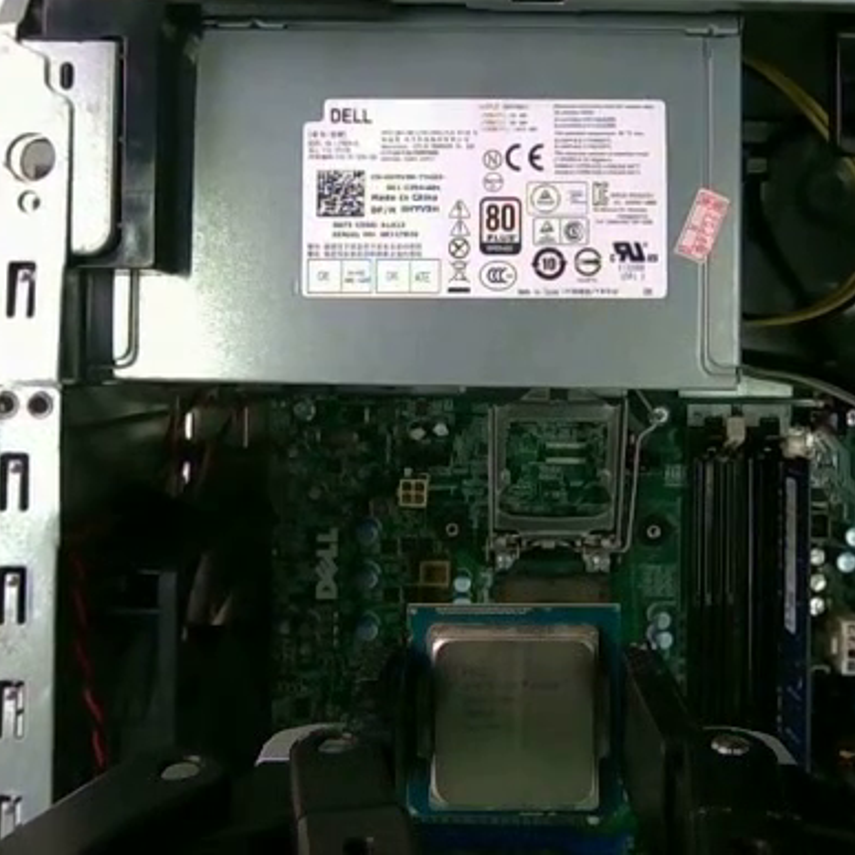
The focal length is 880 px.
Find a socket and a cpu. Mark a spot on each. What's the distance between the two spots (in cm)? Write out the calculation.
Socket: pixel (555, 465), depth ≈ 32.5 cm
Cpu: pixel (515, 710), depth ≈ 15.2 cm
Gap in the image plane ≈ 3.0 cm
Depth gap = 32.5 − 15.2 = 17.3 cm
Straight-line distance = √(gap in the image plane² + depth gap²) = √(3.0² + 17.3²) = 17.6 cm
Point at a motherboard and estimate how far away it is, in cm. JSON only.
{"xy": [359, 549], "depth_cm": 32.5}
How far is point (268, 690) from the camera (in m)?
0.291
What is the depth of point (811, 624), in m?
0.314
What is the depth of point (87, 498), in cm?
19.2
